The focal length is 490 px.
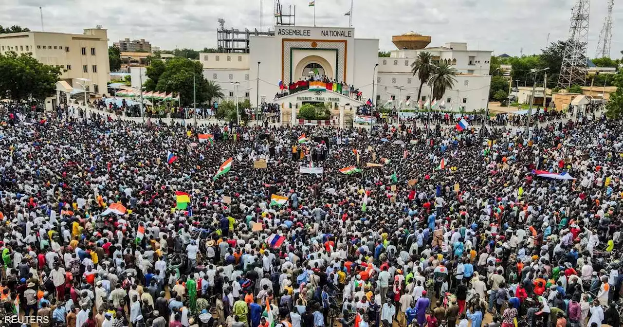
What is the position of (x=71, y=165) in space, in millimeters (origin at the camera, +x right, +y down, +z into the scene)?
(-10162, 93, 20797)

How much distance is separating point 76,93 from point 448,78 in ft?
130

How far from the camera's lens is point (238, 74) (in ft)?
175

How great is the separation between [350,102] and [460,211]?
85.5 feet

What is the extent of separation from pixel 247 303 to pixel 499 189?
12.1 metres

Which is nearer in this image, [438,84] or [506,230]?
[506,230]

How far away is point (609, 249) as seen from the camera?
44.6 feet

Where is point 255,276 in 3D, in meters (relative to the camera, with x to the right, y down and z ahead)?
(-1.29, 2.59, 11.27)

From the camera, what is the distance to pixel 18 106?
40562 millimetres

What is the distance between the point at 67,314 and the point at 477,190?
14195 mm

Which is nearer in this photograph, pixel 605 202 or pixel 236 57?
pixel 605 202

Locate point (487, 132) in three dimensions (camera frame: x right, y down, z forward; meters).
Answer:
(11.97, -2.10, 33.44)

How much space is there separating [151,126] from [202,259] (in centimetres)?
2160

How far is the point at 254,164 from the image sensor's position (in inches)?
837

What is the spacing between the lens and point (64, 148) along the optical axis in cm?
2381

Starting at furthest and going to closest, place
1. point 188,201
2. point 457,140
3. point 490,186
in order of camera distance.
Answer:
point 457,140 → point 490,186 → point 188,201

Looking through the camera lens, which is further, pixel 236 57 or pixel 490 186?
pixel 236 57

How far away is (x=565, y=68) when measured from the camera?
210 feet

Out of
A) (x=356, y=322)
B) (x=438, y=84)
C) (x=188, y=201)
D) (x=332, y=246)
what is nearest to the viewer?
(x=356, y=322)

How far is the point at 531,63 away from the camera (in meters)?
76.9

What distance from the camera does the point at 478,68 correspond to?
57.6m

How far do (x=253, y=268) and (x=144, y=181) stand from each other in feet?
30.1

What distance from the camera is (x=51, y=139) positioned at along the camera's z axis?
26.3 m
